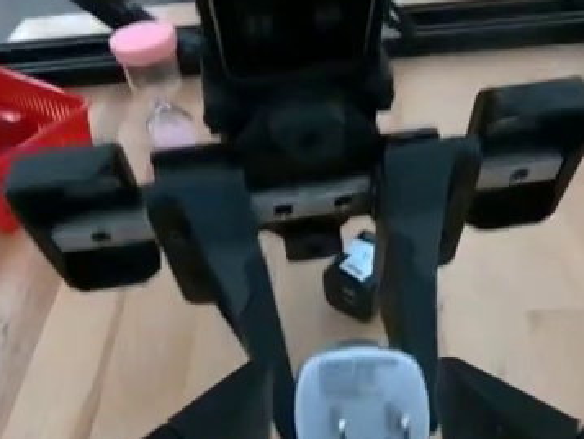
To aim the arm at the small hourglass at [144, 40], jog it 11.4 centimetres left and 8.6 centimetres up.
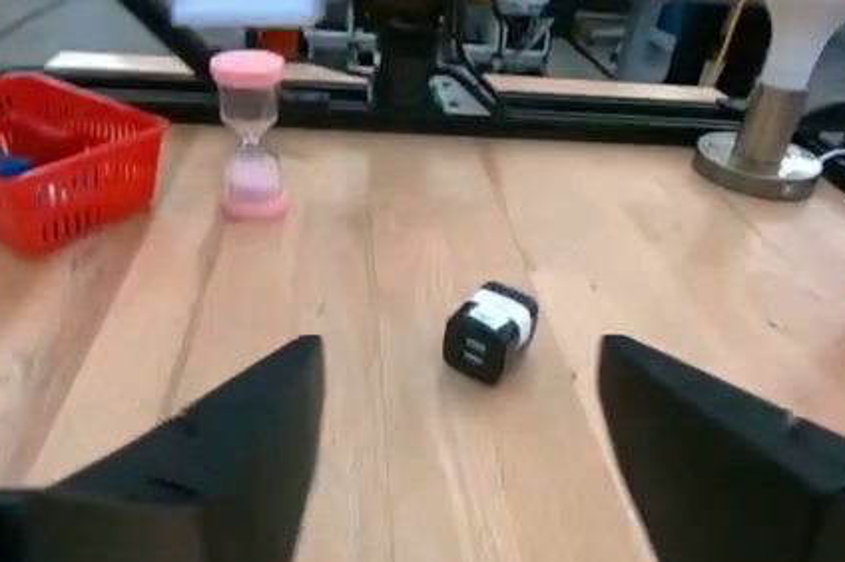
To aim the arm at the small pink-capped hourglass at [246, 70], jog it 10.1 centimetres left and 2.1 centimetres up.
